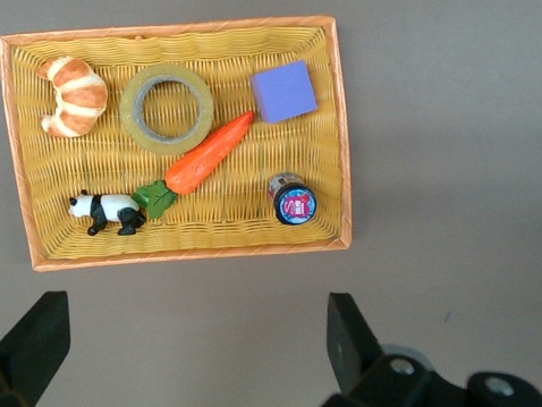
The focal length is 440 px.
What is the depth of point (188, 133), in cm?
53.9
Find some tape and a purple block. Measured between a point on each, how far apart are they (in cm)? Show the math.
Tape: pixel (158, 74), depth ≈ 52.5 cm
Purple block: pixel (281, 88), depth ≈ 51.8 cm
Difference across the image ≈ 14.8 cm
Depth difference = 52.5 - 51.8 = 0.7 cm
Straight-line distance = sqrt(difference across the image^2 + depth difference^2) = sqrt(14.8^2 + 0.7^2) = 14.8 cm
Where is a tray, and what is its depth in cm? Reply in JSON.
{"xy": [226, 219], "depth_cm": 59.4}
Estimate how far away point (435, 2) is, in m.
0.578
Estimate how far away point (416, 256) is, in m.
0.614
